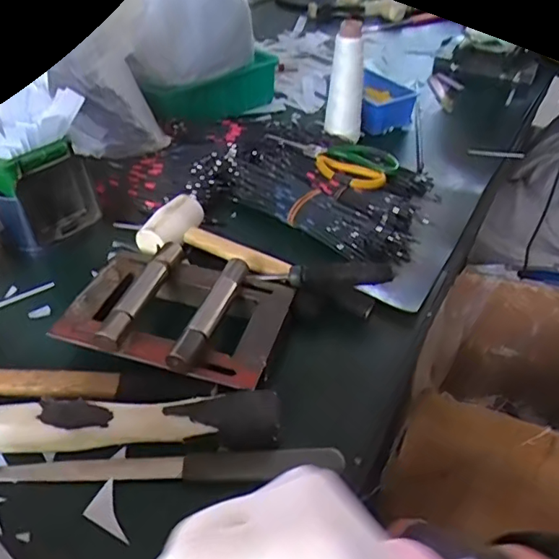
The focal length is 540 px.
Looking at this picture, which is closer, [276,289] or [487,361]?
[276,289]

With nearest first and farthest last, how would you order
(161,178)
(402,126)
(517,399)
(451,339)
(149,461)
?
(149,461) < (161,178) < (402,126) < (451,339) < (517,399)

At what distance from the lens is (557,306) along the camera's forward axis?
1.07 m

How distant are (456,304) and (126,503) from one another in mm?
882

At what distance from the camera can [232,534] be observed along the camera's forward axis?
0.631ft

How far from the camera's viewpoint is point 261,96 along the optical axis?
94.0cm

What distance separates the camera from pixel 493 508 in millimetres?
972

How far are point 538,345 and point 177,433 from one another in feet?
3.19

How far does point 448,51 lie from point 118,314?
39.74 inches

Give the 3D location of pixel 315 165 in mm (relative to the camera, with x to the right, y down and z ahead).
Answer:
(48, -152, 717)

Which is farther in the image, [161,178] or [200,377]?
[161,178]

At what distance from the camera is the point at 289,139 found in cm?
77.8

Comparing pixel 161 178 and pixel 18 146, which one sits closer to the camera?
pixel 18 146

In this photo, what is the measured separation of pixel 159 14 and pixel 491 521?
100.8cm

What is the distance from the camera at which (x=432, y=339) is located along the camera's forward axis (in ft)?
3.93

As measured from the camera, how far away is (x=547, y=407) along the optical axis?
1333mm

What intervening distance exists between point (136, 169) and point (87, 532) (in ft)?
1.52

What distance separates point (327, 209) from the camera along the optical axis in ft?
2.06

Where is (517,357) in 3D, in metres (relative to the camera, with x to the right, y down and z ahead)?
(0.515, 0.168, 1.173)

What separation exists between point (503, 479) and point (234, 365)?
0.68 metres

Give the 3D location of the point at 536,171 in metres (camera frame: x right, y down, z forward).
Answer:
(0.514, -0.216, 1.085)

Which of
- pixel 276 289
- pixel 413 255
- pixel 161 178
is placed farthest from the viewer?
pixel 161 178

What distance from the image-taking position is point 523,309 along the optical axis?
109.9 cm
